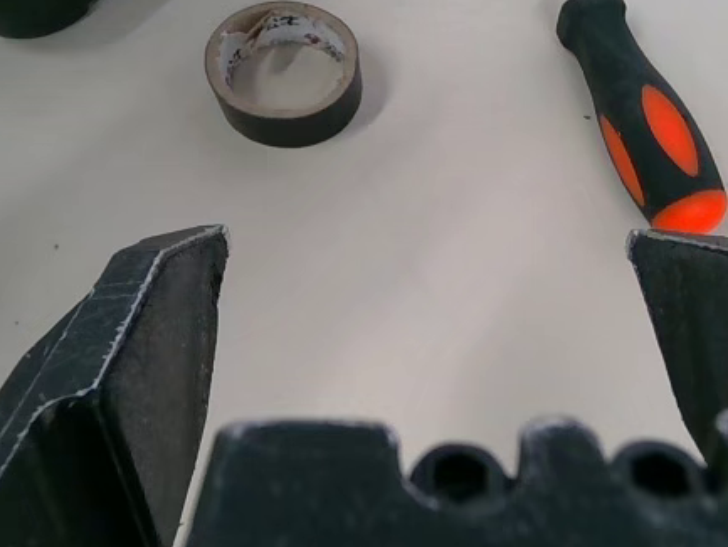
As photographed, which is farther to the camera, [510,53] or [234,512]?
[510,53]

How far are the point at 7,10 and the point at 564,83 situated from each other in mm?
202

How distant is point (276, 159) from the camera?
9.20 inches

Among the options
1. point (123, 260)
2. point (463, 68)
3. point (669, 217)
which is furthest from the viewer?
point (463, 68)

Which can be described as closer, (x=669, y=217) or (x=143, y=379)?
(x=143, y=379)

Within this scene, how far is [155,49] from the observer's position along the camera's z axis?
9.98 inches

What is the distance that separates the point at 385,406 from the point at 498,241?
6.5 cm

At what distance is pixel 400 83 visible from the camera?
0.24 meters

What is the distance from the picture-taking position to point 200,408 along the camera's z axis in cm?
8.6

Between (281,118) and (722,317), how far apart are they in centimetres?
16.7

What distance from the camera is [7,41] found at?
25.8 cm

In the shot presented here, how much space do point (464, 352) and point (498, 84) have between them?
102 mm

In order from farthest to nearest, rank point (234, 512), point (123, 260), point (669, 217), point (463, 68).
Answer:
point (463, 68) > point (669, 217) > point (123, 260) > point (234, 512)

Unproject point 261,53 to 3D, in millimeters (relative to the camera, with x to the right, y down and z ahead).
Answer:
(-38, -82, 242)

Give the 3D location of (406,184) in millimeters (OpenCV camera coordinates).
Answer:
(15, -31, 227)

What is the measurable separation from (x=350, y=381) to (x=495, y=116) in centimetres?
10.7

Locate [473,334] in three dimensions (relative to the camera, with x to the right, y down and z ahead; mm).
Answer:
(34, 18, 205)

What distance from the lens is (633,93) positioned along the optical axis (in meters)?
0.21

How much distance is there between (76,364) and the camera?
6.2cm

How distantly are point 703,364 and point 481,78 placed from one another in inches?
7.07

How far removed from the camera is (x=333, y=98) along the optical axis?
21.9 cm

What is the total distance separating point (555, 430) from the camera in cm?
5.6

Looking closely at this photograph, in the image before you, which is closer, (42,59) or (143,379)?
(143,379)
